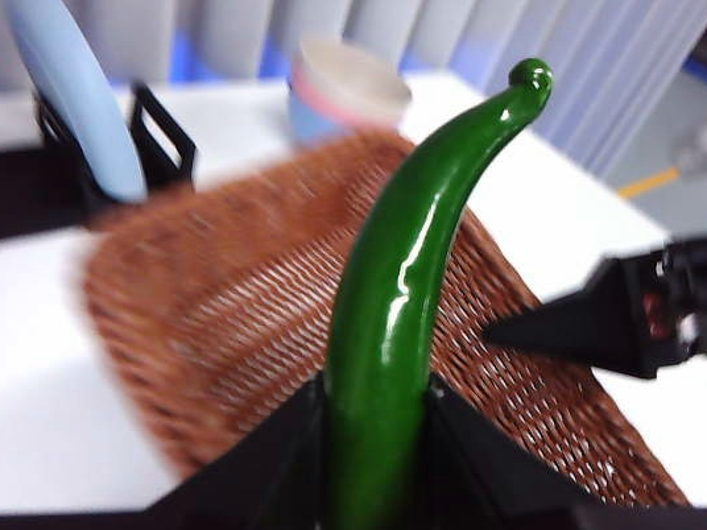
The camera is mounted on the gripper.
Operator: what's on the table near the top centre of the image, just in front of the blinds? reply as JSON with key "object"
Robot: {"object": "stack of cups or bowls"}
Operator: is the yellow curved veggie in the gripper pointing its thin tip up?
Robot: The tip does point up, but the curved veggie is green, not yellow.
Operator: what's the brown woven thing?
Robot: It's a wicker-style basket.
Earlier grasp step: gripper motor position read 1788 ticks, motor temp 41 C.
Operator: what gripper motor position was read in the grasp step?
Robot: 1788 ticks
Operator: Which is further off, the glossy green cucumber at (x=412, y=299) or the basket at (x=248, y=314)? Format: JSON
Robot: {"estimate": "basket"}
